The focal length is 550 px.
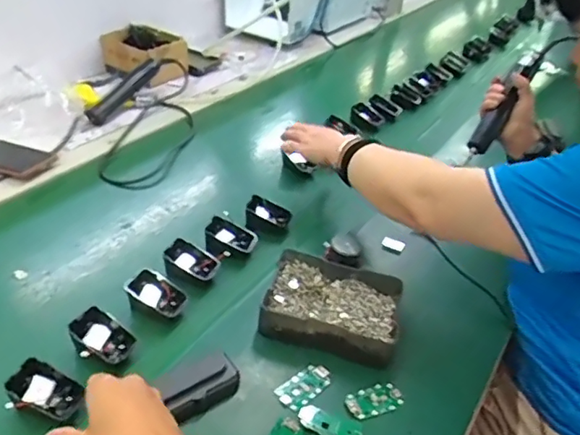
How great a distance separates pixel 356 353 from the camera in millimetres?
638

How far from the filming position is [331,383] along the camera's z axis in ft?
2.001

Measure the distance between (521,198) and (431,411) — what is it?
0.260 meters

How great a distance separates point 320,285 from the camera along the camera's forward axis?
0.713 m

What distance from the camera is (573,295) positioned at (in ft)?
2.101

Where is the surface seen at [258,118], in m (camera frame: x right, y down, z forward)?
(-0.085, -0.266, 1.482)

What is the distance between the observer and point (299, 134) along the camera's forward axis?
0.907m

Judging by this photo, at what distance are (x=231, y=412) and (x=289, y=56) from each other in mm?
1203

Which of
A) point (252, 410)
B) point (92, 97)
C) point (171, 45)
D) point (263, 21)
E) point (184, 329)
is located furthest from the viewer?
point (263, 21)

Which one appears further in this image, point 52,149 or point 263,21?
point 263,21

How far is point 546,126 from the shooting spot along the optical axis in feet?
3.980

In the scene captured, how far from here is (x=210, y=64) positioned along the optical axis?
1.350 m

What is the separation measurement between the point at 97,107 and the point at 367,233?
0.570 meters

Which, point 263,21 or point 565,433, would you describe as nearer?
point 565,433

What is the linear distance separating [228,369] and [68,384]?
159 mm

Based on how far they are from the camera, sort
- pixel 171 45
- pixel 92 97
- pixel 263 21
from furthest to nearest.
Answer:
pixel 263 21, pixel 171 45, pixel 92 97

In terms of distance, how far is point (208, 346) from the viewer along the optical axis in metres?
0.650

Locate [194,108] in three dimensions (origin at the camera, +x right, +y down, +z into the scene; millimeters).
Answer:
(-200, -227, 1147)

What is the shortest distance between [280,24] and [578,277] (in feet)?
3.358

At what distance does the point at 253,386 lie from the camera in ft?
1.944

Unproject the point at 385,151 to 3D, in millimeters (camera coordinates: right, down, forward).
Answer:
(126, -87, 727)

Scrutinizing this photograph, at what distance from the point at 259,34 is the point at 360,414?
1.119m
